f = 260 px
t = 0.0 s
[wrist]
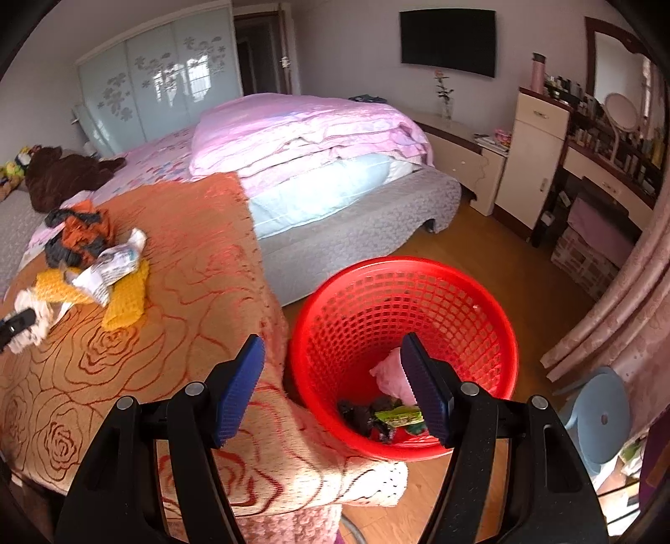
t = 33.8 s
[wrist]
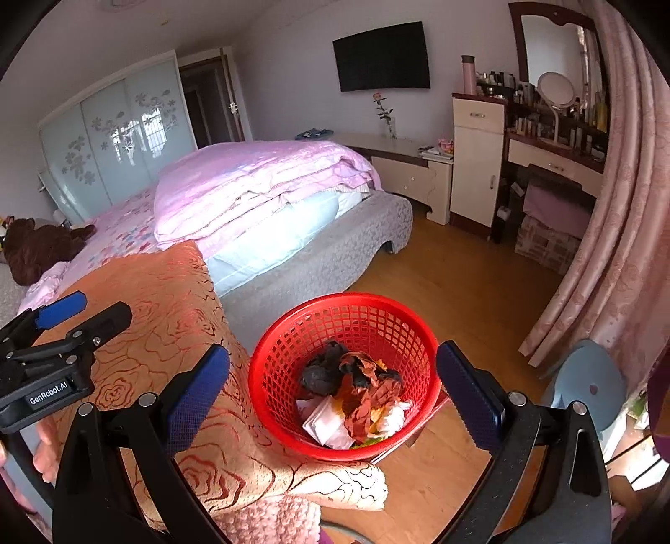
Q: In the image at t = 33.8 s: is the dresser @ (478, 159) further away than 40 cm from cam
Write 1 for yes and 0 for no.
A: 1
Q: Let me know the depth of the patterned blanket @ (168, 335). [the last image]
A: 24.8 cm from the camera.
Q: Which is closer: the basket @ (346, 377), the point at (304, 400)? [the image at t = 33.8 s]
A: The basket @ (346, 377) is nearer the lens.
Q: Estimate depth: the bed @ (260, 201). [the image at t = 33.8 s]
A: I'd estimate 81.7 cm.
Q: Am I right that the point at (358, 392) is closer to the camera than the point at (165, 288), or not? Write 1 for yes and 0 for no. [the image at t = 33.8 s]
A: 1
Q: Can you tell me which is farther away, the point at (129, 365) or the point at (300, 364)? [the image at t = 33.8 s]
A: The point at (300, 364) is deeper.
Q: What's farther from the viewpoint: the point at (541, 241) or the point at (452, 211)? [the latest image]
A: The point at (452, 211) is the more distant one.
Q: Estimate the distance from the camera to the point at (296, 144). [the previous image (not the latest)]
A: Somewhere near 70.9 cm.
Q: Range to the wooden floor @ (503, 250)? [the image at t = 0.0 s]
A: Close to 107.5 cm.
